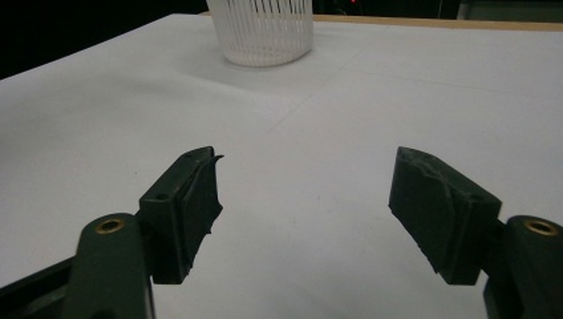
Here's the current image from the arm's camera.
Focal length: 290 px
What's the camera depth reading for the basket at (266, 31) (m)? Round it. Just the number. 0.32
Please determine how far apart the basket at (266, 31) and the point at (268, 121) are. (in m) Round it. Just the number. 0.13
So how far is the point at (323, 291) from the point at (280, 122) (m)? Round it. Just the number. 0.15
How distant is the point at (260, 113) from the point at (89, 174) (m)? Round it. Just the number. 0.15
